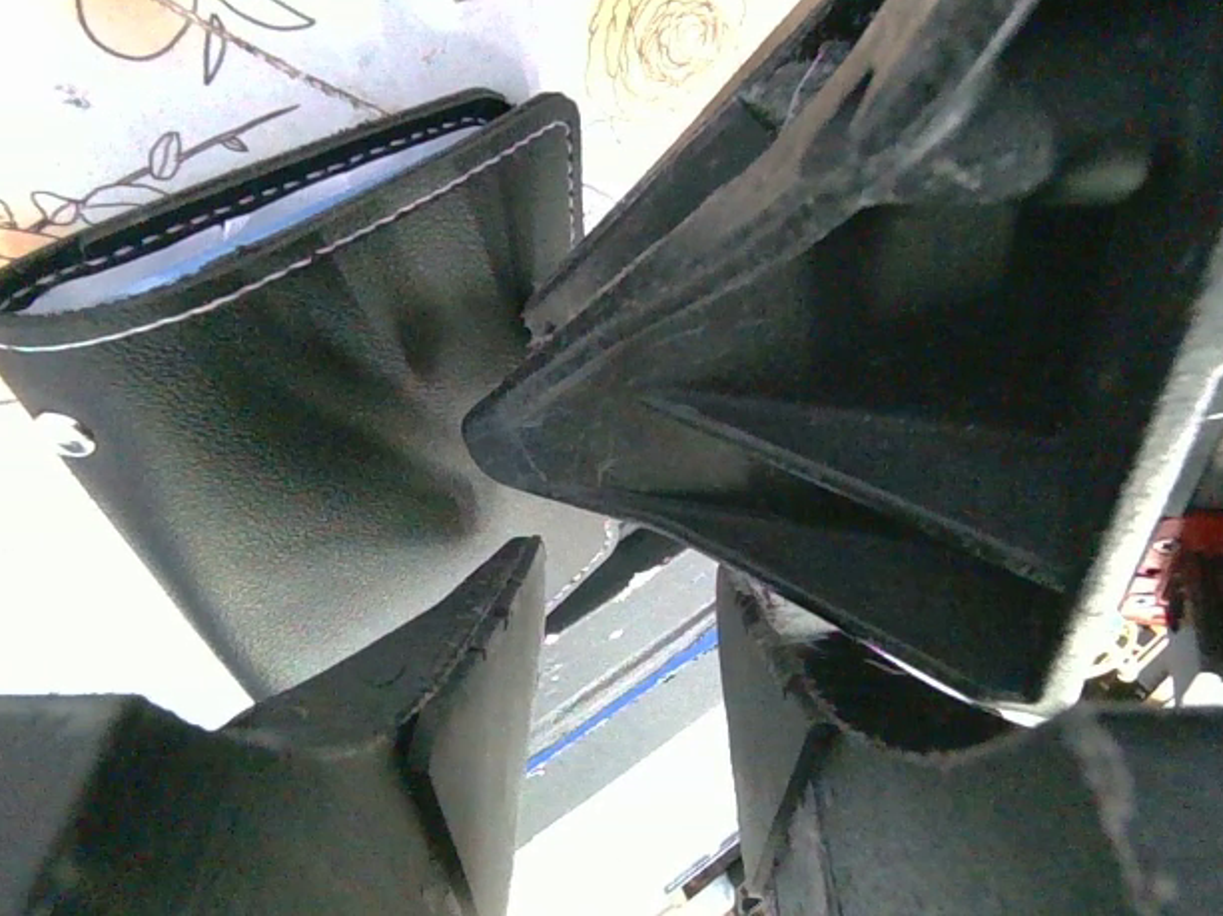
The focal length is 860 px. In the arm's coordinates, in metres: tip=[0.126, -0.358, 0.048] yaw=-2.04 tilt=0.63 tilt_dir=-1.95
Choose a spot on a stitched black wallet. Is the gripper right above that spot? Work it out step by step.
Stitched black wallet: at (256, 342)
Where the gripper would land: (519, 431)
Error right in the image ≈ -0.041 m
Error up in the image ≈ 0.054 m
Image right, in the arm's axes = (cos(yaw), sin(yaw)) = (cos(-2.04), sin(-2.04)) = (-0.452, -0.892)
Image up, in the arm's axes = (-sin(yaw), cos(yaw)) = (0.892, -0.452)
Move = error right × image right + error up × image up = -0.041 × (-0.452, -0.892) + 0.054 × (0.892, -0.452) = (0.067, 0.012) m
Goal = tip + move = (0.126, -0.358) + (0.067, 0.012) = (0.193, -0.346) m
Distance to move = √(0.067² + 0.012²) = 0.068 m
Lined up (within 0.02 m)? 0.068 ≥ 0.02, so no
